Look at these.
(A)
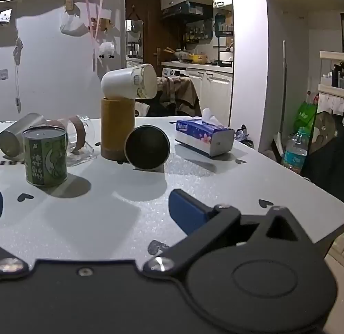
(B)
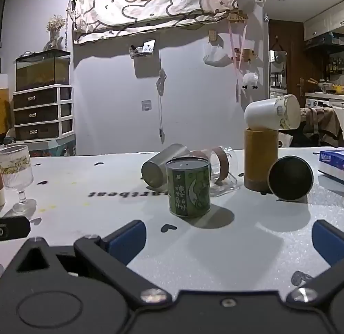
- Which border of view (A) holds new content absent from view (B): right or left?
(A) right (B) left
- (A)
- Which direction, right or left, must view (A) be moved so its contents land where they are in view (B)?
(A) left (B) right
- (B)
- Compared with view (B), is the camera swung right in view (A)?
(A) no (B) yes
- (B)
